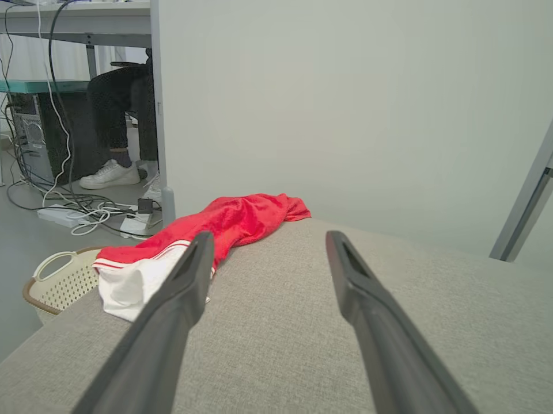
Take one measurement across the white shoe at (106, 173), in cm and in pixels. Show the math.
Real size ≈ 28.0 cm
Endpoints: (82, 177), (137, 169)
Size in the image = √((137 − 82)² + (177 − 169)²) = 56 px
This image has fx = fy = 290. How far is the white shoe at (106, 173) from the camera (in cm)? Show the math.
Distance = focal length × real size ÷ size in the image = 290 × 28.0 ÷ 56 = 145.0 cm
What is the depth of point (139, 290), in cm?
27.2
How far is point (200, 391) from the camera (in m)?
0.213
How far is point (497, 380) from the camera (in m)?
0.231
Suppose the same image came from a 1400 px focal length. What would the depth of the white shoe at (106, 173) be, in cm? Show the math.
Distance = focal length × real size ÷ size in the image = 1400 × 28.0 ÷ 56 = 700.0 cm
